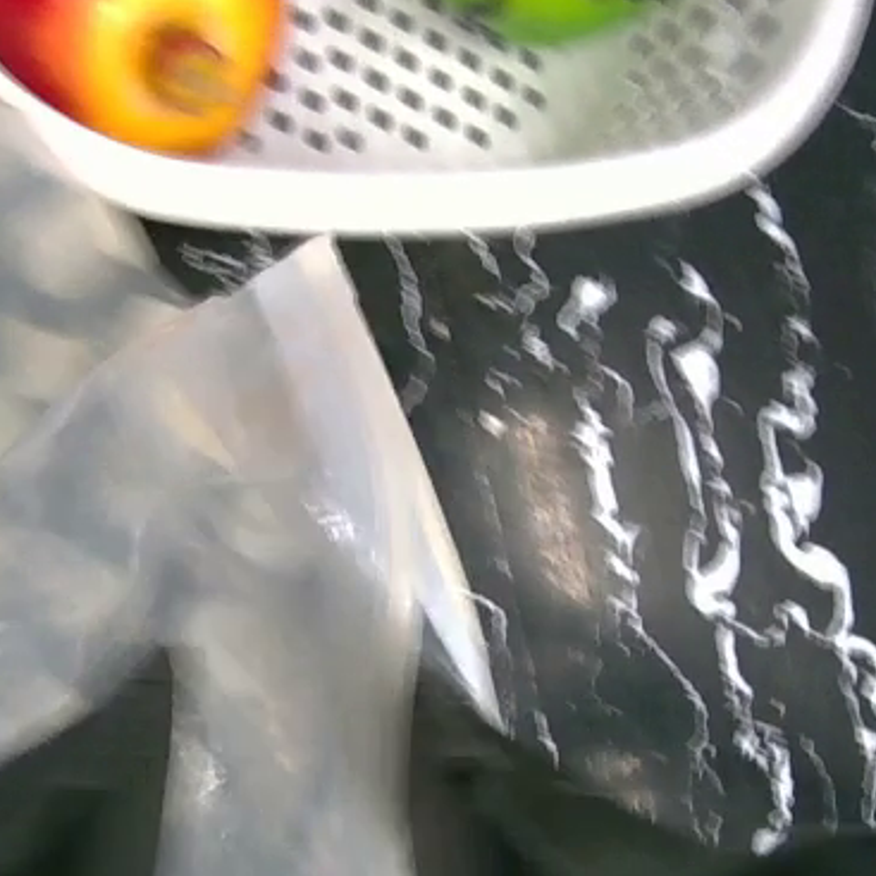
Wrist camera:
Relative to the jaws, the side-to-side position of the green food is 6.2 cm to the right.
In the gripper's forward direction, the gap from the tips to the green food measures 18.8 cm.
